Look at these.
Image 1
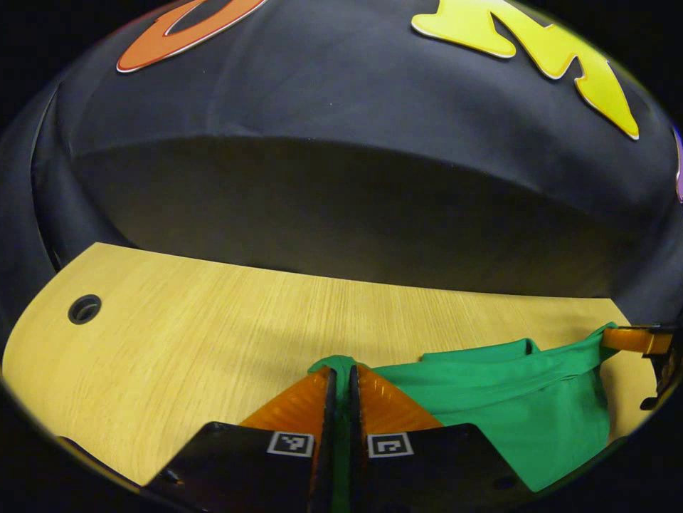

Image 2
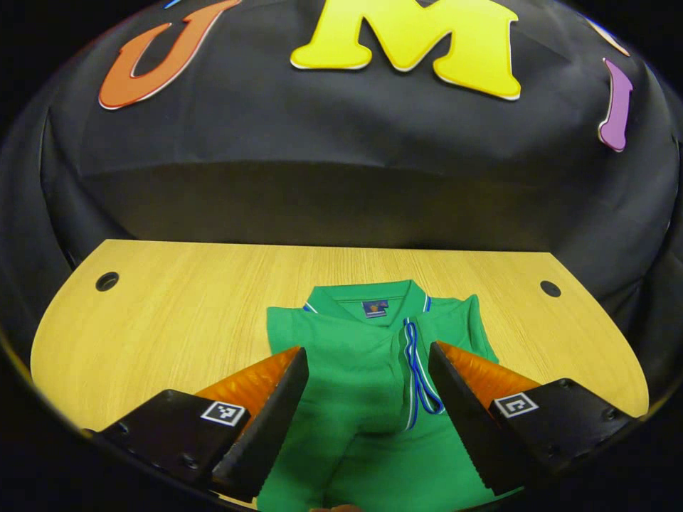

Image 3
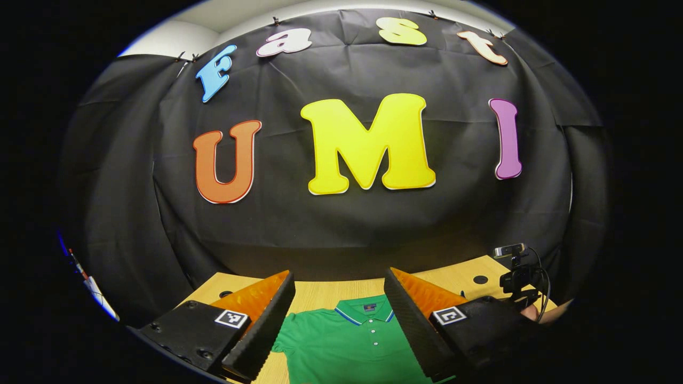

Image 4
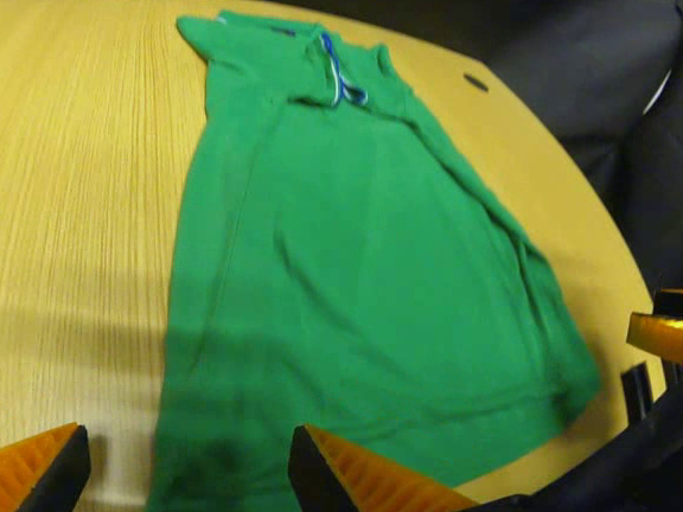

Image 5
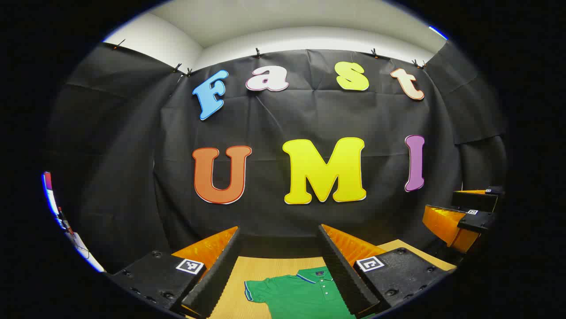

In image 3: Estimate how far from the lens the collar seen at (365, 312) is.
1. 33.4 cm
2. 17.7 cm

1. 33.4 cm

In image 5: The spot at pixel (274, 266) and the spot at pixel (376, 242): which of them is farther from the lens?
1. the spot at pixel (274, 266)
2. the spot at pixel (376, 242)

2. the spot at pixel (376, 242)

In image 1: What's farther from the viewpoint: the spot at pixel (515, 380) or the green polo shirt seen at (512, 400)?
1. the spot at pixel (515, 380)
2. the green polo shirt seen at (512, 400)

1. the spot at pixel (515, 380)

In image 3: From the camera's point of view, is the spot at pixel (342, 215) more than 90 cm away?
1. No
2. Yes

1. No

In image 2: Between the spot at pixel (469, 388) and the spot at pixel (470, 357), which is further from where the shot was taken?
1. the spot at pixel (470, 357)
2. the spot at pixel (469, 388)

1. the spot at pixel (470, 357)

